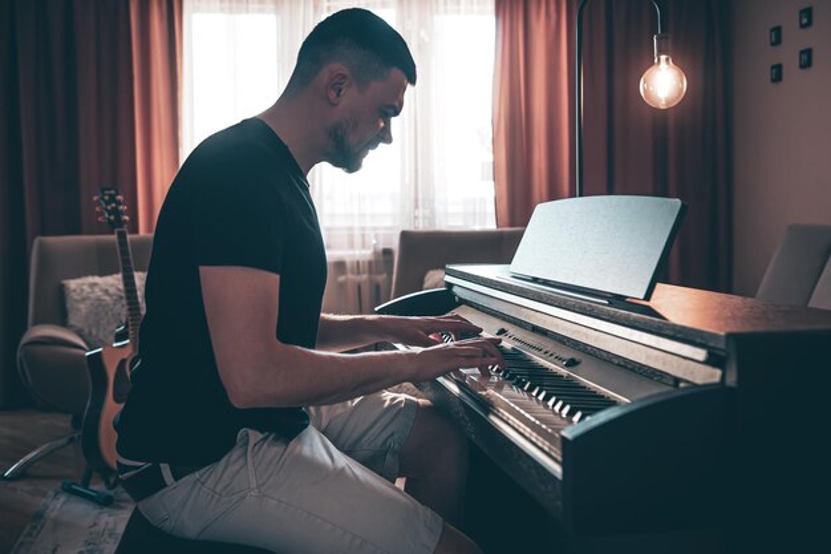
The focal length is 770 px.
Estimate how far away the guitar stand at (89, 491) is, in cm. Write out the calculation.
Opposite edges: (84, 469), (112, 502)
Real size ≈ 16.0 cm
Apparent size = √((112 − 84)² + (502 − 469)²) = 43 px
Distance from the camera = focal length × real size ÷ apparent size = 770 × 16.0 ÷ 43 = 286.5 cm
